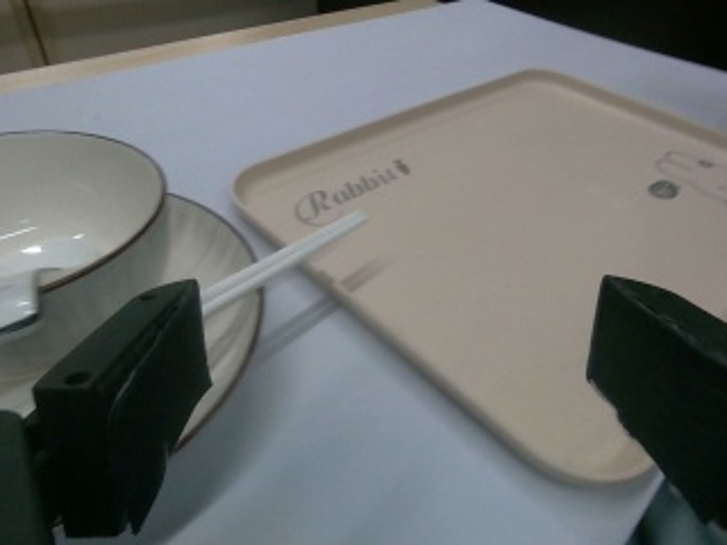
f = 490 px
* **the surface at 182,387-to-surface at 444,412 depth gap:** 0.126 meters
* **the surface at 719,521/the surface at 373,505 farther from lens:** the surface at 373,505
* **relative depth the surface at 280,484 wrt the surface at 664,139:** -0.243 meters
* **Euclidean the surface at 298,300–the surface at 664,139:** 0.360 meters
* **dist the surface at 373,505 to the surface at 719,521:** 0.131 meters
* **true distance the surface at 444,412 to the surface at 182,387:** 0.148 meters
